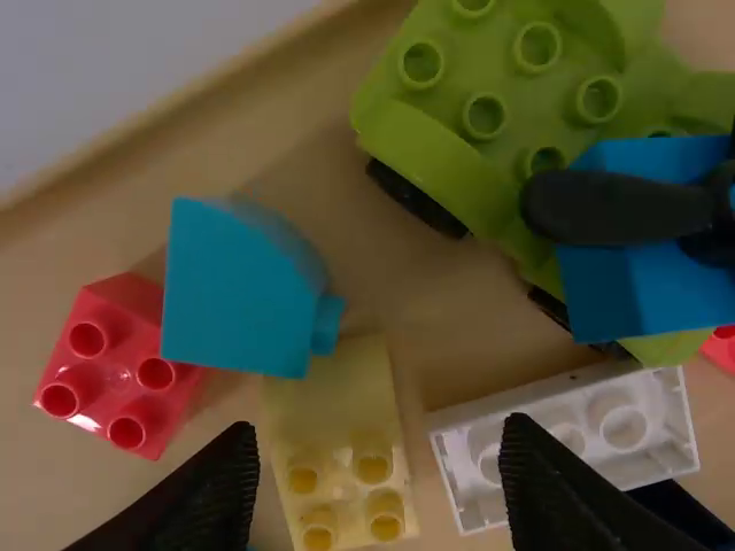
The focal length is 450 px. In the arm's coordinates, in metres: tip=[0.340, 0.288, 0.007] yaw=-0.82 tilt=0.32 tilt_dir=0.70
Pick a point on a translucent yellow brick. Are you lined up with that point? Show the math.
Translucent yellow brick: at (338, 448)
Where the gripper would land: (378, 415)
Gap right in the image ~ -0.010 m
Gap up in the image ~ -0.008 m
Image right, in the arm's axes = (cos(yaw), sin(yaw)) = (cos(-0.82), sin(-0.82)) = (0.682, -0.731)
Image up, in the arm's axes = (-sin(yaw), cos(yaw)) = (0.731, 0.682)
Move = gap right * image right + gap up * image up = -0.010 * (0.682, -0.731) + (-0.008) * (0.731, 0.682) = (-0.013, 0.002) m
Target = tip + move = (0.340, 0.288) + (-0.013, 0.002) = (0.327, 0.290) m
Distance to move = sqrt((-0.013)**2 + 0.002**2) = 0.013 m
Lined up (within 0.02 m)? 0.013 < 0.02, so yes
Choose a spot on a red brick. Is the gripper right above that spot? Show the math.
Red brick: at (115, 367)
Where the gripper would land: (378, 415)
Gap right in the image ~ -0.061 m
Gap up in the image ~ 0.013 m
Image right, in the arm's axes = (cos(yaw), sin(yaw)) = (cos(-0.82), sin(-0.82)) = (0.682, -0.731)
Image up, in the arm's axes = (-sin(yaw), cos(yaw)) = (0.731, 0.682)
Move = gap right * image right + gap up * image up = -0.061 * (0.682, -0.731) + 0.013 * (0.731, 0.682) = (-0.032, 0.053) m
Target = tip + move = (0.340, 0.288) + (-0.032, 0.053) = (0.308, 0.341) m
Distance to move = sqrt((-0.032)**2 + 0.053**2) = 0.062 m
Lined up (within 0.02 m)? 0.062 >= 0.02, so no
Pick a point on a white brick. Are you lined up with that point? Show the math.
White brick: at (574, 431)
Where the gripper would land: (378, 415)
Gap right in the image ~ 0.052 m
Gap up in the image ~ -0.009 m
Image right, in the arm's axes = (cos(yaw), sin(yaw)) = (cos(-0.82), sin(-0.82)) = (0.682, -0.731)
Image up, in the arm's axes = (-sin(yaw), cos(yaw)) = (0.731, 0.682)
Move = gap right * image right + gap up * image up = 0.052 * (0.682, -0.731) + (-0.009) * (0.731, 0.682) = (0.029, -0.044) m
Target = tip + move = (0.340, 0.288) + (0.029, -0.044) = (0.369, 0.244) m
Distance to move = sqrt(0.029**2 + (-0.044)**2) = 0.053 m
Lined up (within 0.02 m)? 0.053 >= 0.02, so no
